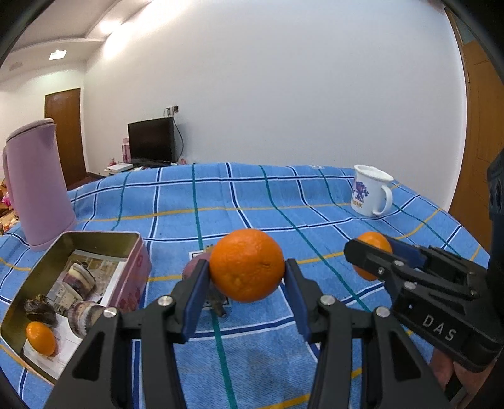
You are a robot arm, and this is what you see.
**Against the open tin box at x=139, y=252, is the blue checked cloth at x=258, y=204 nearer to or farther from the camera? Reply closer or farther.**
Farther.

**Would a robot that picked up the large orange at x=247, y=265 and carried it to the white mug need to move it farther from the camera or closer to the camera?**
Farther.

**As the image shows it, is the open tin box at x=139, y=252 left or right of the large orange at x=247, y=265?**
Left.

